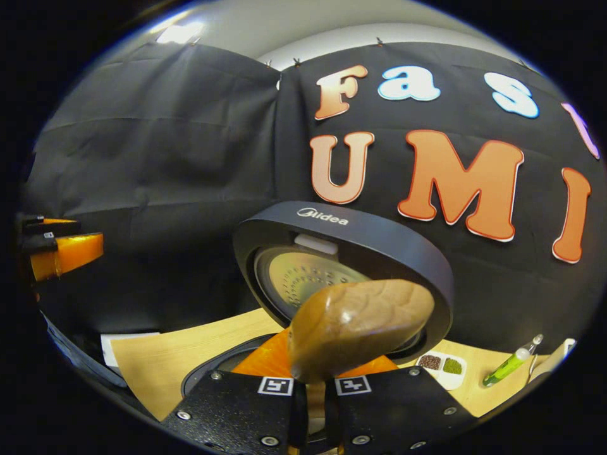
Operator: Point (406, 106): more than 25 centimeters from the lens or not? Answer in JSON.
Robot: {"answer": true}
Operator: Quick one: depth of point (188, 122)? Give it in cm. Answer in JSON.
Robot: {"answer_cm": 67.5}
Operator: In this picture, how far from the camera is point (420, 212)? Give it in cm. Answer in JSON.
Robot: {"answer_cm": 50.6}
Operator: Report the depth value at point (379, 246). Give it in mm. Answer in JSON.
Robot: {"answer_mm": 88}
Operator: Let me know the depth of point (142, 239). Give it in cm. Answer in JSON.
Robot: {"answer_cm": 67.0}
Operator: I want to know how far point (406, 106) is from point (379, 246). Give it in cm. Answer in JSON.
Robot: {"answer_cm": 65.3}
